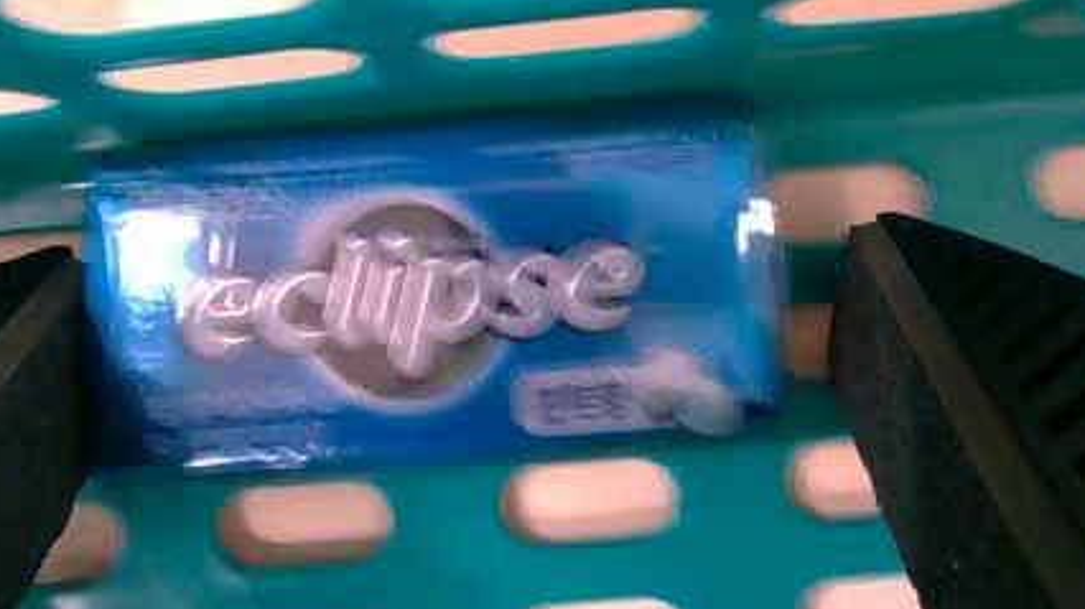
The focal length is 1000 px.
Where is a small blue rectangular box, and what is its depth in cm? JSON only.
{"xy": [480, 289], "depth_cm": 10.8}
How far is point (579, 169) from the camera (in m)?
0.109
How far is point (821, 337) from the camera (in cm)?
12.9
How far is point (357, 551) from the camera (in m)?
0.128
